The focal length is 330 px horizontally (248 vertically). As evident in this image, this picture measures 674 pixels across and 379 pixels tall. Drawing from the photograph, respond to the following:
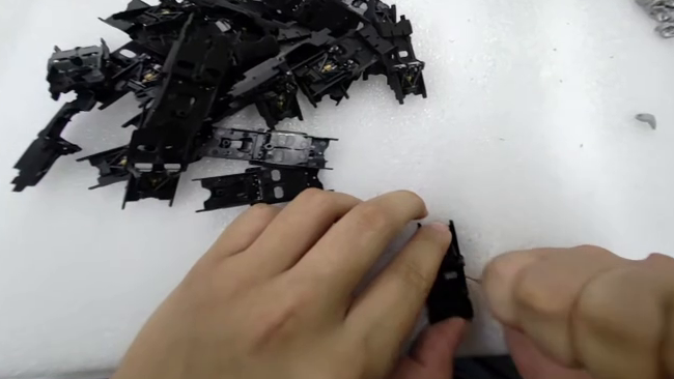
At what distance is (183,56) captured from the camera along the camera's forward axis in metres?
0.118

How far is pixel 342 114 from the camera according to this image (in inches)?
6.85

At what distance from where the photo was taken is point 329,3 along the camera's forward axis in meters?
0.134

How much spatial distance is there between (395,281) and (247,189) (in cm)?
8.1

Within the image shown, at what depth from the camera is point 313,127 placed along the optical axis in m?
0.173

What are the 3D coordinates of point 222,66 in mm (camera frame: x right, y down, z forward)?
(-48, -66, 128)

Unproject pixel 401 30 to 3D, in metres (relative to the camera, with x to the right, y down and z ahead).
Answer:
(0.033, -0.107, 0.149)

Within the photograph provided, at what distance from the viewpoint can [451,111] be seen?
0.589 feet

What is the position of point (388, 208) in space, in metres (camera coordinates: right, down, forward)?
(0.020, 0.009, 0.134)

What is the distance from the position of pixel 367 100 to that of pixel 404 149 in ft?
0.138

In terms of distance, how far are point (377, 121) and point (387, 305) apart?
110 mm

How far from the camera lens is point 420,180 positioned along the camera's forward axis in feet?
0.596

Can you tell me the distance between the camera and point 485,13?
17.5 cm

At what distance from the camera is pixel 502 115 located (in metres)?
0.183

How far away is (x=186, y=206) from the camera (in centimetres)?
17.2
